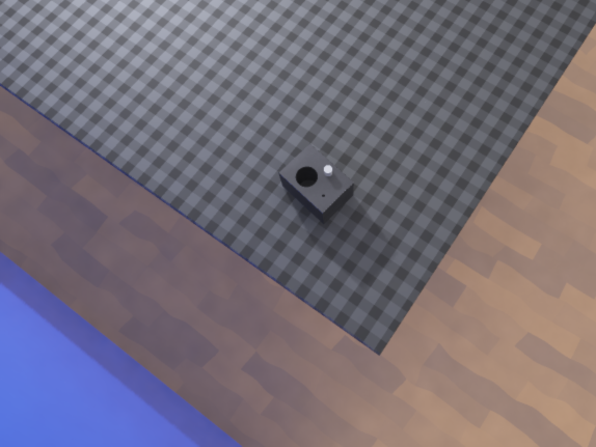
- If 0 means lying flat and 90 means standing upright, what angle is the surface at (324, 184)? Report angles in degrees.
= 0
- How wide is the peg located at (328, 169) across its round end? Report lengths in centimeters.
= 1.4
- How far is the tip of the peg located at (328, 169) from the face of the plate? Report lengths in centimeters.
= 1.4
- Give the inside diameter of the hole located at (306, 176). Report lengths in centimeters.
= 3.7
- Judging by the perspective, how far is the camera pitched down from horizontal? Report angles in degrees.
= 72
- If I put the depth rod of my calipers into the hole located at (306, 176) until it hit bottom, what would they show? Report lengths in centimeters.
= 6.0
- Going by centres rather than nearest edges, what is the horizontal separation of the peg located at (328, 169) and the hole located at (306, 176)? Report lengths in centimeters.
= 3.7
